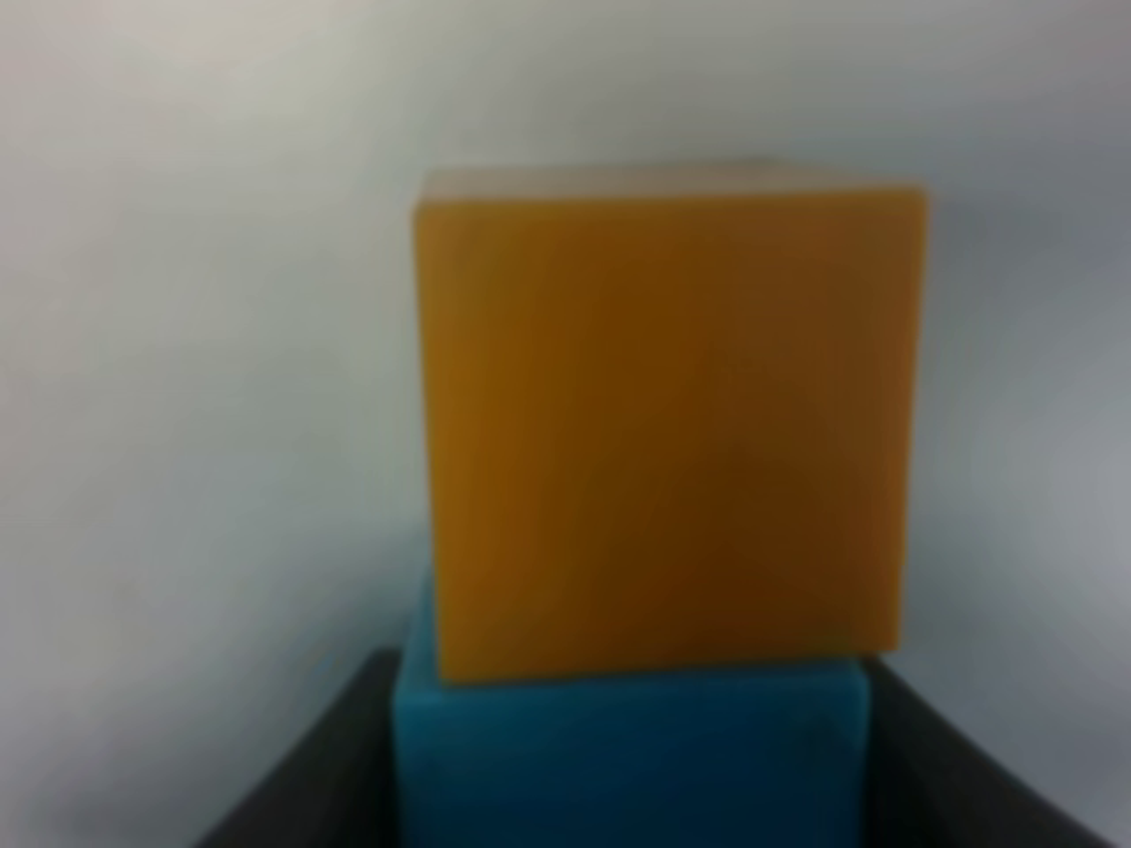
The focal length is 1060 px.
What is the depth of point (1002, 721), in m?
0.15
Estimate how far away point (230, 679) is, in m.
0.13
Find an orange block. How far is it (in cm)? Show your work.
Position in the image: (668, 352)
Opposite edges: (428, 428), (910, 406)
Apparent span = √((910 − 428)² + (428 − 406)²) = 483 px
True span ≈ 4.0 cm
Distance from the camera = focal length × true span / apparent span = 1060 × 4.0 / 483 = 8.8 cm
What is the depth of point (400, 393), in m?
0.12
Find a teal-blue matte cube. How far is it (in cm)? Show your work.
Position in the image: (709, 758)
Opposite edges: (394, 717), (866, 717)
Apparent span = 866 − 394 = 472 px
True span ≈ 4.2 cm
Distance from the camera = focal length × true span / apparent span = 1060 × 4.2 / 472 = 9.4 cm
